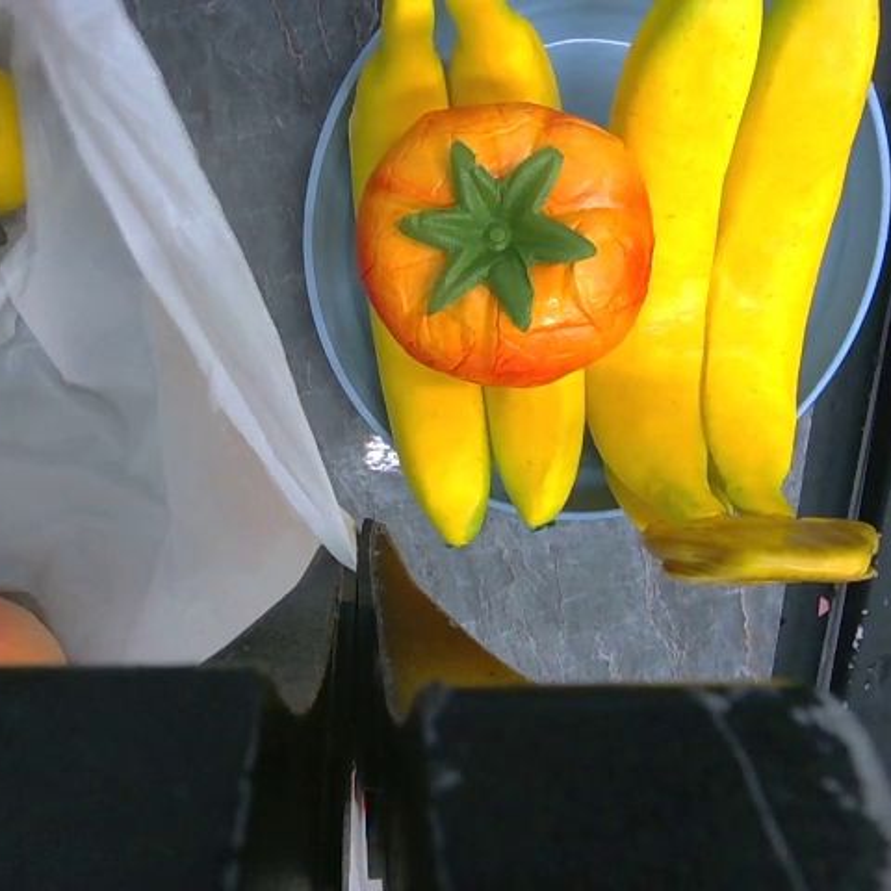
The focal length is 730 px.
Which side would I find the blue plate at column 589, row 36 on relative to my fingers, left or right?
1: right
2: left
1
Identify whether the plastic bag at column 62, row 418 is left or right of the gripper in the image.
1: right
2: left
2
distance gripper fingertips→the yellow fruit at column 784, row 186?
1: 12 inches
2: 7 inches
2
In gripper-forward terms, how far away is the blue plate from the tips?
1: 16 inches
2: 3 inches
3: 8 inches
3
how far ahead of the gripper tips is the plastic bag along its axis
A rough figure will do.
4 inches.
